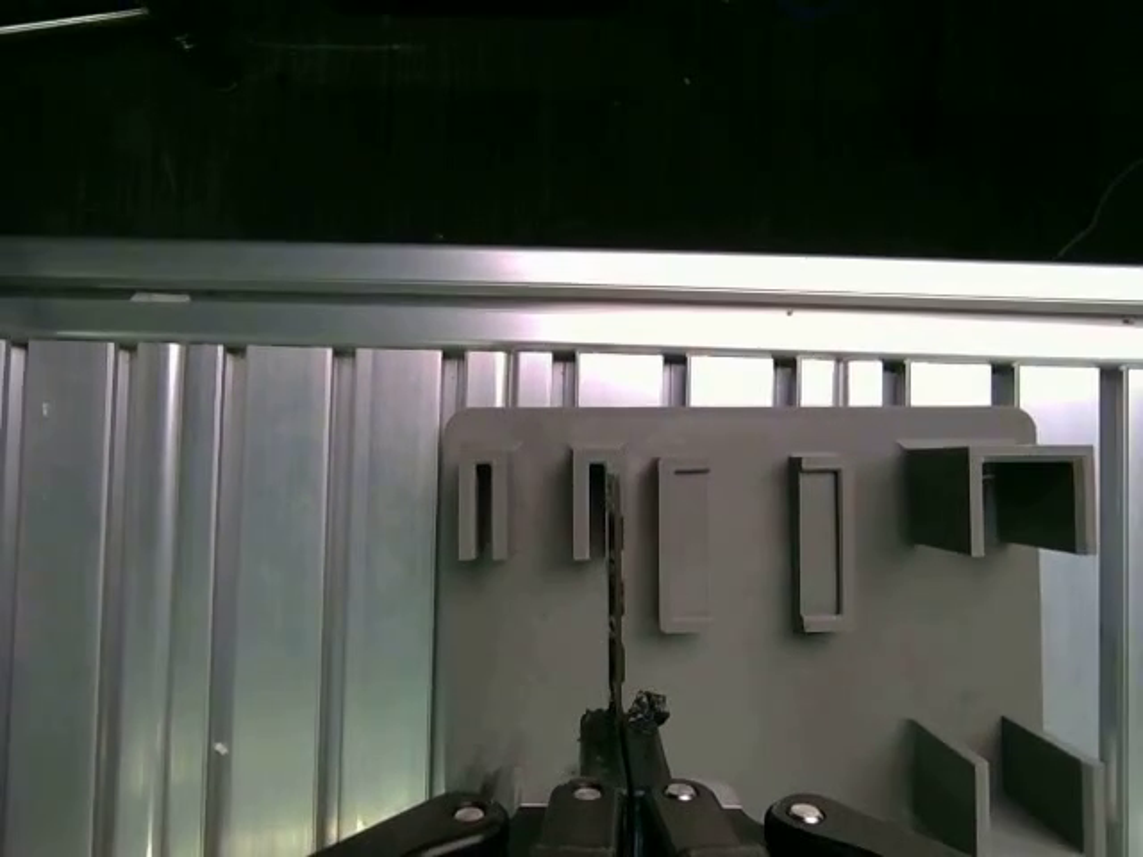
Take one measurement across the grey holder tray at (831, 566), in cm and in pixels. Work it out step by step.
Real size ≈ 21.0 cm
Opposite edges: (438, 632), (1040, 632)
Size in the image = 1040 − 438 = 602 px
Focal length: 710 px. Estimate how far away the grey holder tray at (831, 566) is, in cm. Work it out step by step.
Distance = focal length × real size / size in the image = 710 × 21.0 / 602 = 24.8 cm
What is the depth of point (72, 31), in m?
1.06
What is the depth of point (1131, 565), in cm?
25.3
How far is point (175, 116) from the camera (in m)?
1.06
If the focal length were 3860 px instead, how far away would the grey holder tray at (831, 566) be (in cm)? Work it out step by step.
Distance = focal length × real size / size in the image = 3860 × 21.0 / 602 = 134.7 cm
